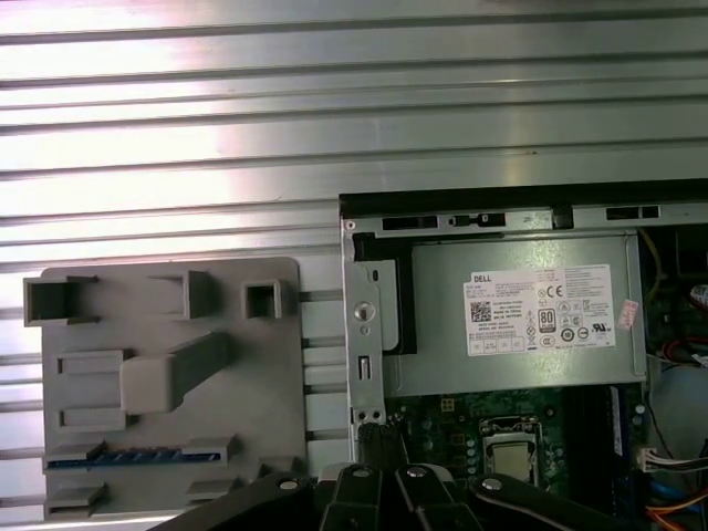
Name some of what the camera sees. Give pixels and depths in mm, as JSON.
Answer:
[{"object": "ribbed metal desk", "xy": [333, 111], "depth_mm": 384}, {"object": "grey plastic fixture block", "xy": [167, 311], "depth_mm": 369}]

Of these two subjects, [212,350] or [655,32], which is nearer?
[212,350]

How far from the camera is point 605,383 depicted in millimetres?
223

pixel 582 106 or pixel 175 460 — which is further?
pixel 582 106

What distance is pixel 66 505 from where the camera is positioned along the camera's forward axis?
1.116 feet

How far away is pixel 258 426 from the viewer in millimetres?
369

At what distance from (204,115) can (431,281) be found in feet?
0.898

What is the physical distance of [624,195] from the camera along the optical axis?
214 millimetres

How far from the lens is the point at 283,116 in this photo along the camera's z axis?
1.258 feet

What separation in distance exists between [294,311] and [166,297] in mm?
109

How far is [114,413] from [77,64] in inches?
11.96

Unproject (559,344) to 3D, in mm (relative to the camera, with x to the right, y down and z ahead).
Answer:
(106, 37, 223)

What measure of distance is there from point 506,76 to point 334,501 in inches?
15.55

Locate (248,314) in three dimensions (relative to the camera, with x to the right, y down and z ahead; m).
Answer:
(-0.080, 0.033, 0.338)

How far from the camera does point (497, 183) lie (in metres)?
0.385

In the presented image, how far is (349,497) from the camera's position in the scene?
98mm

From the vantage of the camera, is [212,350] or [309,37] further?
[309,37]

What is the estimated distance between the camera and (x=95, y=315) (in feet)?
1.211
